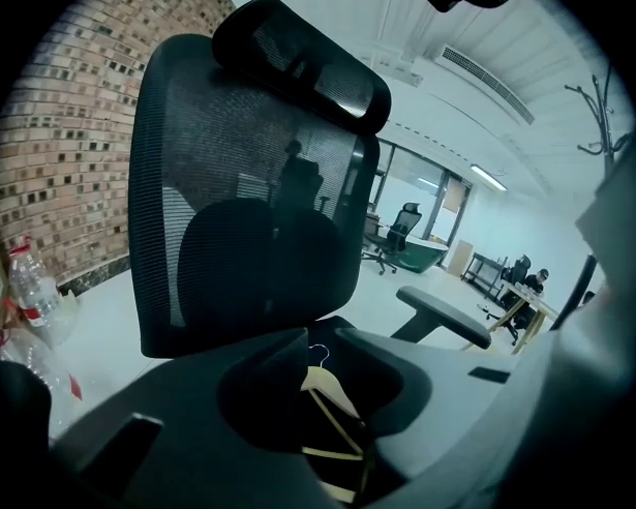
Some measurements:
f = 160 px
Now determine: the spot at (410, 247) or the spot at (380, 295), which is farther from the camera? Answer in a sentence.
For the spot at (410, 247) versus the spot at (380, 295), the deeper object is the spot at (410, 247).
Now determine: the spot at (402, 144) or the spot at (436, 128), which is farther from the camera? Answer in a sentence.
For the spot at (402, 144) versus the spot at (436, 128), the deeper object is the spot at (402, 144).
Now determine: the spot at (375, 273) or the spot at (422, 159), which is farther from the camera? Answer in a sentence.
For the spot at (375, 273) versus the spot at (422, 159), the deeper object is the spot at (422, 159).
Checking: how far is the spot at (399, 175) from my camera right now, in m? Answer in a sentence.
From where the picture was taken, the spot at (399, 175) is about 5.31 metres away.
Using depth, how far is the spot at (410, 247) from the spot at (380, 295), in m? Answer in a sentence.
The direct distance between the spot at (410, 247) and the spot at (380, 295) works out to 1.98 metres.
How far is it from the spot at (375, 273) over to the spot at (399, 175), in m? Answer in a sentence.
The Euclidean distance from the spot at (375, 273) to the spot at (399, 175) measures 4.43 metres.
